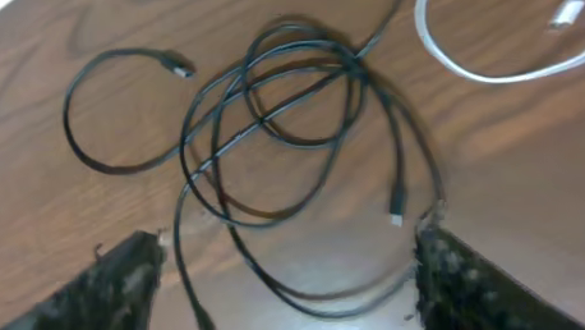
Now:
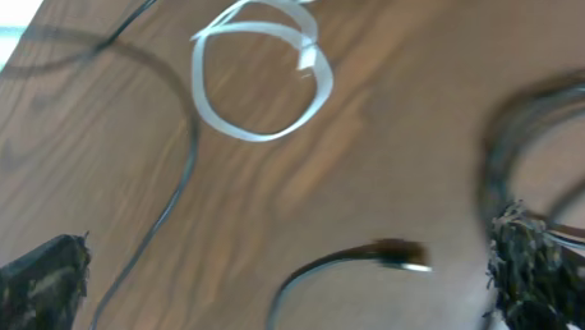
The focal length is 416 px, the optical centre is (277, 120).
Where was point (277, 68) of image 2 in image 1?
[523, 10]
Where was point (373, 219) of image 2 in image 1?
[566, 199]
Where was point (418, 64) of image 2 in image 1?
out of view
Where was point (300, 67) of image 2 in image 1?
[555, 19]
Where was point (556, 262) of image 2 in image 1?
on the gripper
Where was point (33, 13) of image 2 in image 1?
out of view
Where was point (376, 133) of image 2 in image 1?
out of view
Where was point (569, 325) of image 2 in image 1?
on the gripper
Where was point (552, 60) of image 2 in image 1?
out of view
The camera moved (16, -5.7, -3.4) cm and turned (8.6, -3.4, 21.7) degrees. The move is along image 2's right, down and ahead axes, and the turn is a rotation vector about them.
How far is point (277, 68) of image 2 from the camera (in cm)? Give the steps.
In image 1: (523, 10)
Lens distortion: small
With the camera's turn undone = (523, 10) rotated by (-8.6, 3.4, -21.7) degrees = (498, -15)
Disparity in x = 498 - 277 = 221 px
Pixels from centre = 498 - 277 = 221 px
Depth = (focal length * move right - pixels from centre * move ahead) / disparity = (416 * 16 - 221 * (-3.4)) / 221 = (6656 - (-751.4)) / 221 = 7407.4 / 221 = 33.5 cm
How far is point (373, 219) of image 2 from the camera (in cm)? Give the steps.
In image 1: (566, 199)
Lens distortion: small
With the camera's turn undone = (566, 199) rotated by (-8.6, 3.4, -21.7) degrees = (632, 142)
Disparity in x = 632 - 373 = 259 px
Pixels from centre = 632 - 277 = 355 px
Depth = (focal length * move right - pixels from centre * move ahead) / disparity = (416 * 16 - 355 * (-3.4)) / 259 = (6656 - (-1207)) / 259 = 7863 / 259 = 30.4 cm
